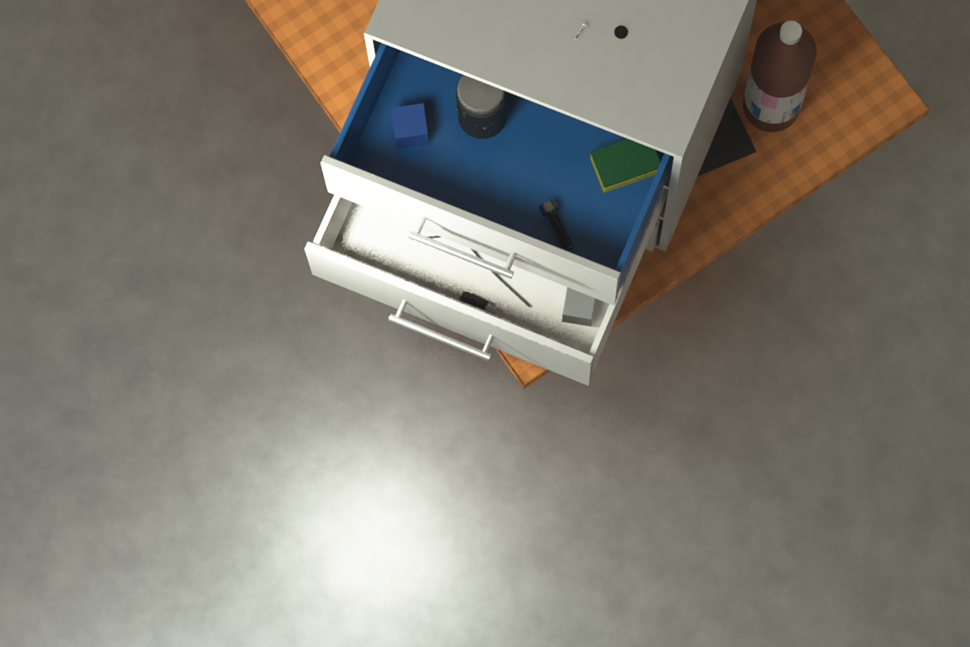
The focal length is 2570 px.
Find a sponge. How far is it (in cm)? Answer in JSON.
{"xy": [624, 164], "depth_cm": 354.1}
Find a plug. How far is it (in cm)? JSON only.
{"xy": [477, 302], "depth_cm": 366.2}
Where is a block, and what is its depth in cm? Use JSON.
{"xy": [410, 126], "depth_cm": 354.2}
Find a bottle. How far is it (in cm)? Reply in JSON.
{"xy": [779, 76], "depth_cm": 367.2}
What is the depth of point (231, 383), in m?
4.56
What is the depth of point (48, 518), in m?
4.50
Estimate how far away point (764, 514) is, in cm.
448.1
